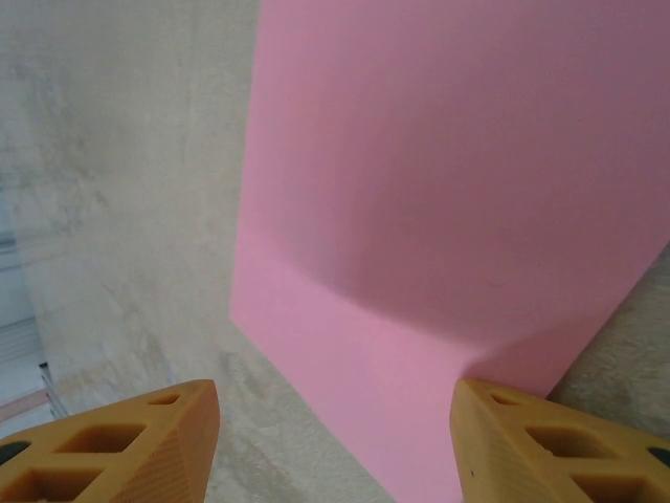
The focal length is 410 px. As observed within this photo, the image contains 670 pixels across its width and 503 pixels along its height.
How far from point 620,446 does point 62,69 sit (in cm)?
27.7

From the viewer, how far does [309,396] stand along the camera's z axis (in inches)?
5.51

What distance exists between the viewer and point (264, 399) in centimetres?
16.1

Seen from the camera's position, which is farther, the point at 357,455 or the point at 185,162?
the point at 185,162

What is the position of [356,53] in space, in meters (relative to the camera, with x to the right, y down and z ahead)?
(0.005, -0.044, 0.093)

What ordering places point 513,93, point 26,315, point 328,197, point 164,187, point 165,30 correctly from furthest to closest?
1. point 26,315
2. point 164,187
3. point 165,30
4. point 328,197
5. point 513,93

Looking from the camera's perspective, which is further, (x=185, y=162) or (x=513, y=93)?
(x=185, y=162)

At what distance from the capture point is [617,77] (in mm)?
63

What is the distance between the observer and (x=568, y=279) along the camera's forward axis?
7.5cm

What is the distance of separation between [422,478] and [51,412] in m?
0.642

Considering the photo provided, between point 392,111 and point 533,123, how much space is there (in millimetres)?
30

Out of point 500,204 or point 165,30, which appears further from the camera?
point 165,30

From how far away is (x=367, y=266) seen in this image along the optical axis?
0.107 m

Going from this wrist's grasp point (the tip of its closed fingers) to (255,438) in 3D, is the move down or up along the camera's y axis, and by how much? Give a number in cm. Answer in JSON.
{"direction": "down", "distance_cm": 4.6}

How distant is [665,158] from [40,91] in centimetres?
31.3

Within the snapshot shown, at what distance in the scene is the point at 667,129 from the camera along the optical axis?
60mm

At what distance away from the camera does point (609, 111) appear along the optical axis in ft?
0.212

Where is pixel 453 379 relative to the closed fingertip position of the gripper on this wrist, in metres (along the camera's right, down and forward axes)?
(0.028, -0.003, 0.004)

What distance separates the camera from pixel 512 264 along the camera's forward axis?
81mm

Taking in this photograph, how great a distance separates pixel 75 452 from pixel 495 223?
3.34 inches

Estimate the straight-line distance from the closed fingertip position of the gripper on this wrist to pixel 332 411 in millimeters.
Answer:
44

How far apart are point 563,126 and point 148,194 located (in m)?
0.169

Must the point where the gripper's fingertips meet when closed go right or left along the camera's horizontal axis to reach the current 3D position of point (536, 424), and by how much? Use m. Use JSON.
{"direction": "right", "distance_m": 0.035}

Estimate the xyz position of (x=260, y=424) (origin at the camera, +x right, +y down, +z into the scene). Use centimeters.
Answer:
(-3.0, 7.2, 16.8)

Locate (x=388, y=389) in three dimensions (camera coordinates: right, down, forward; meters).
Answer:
(0.015, 0.039, 0.113)

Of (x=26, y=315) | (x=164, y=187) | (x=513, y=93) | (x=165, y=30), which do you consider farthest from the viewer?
(x=26, y=315)

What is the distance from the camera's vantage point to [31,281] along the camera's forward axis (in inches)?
17.03
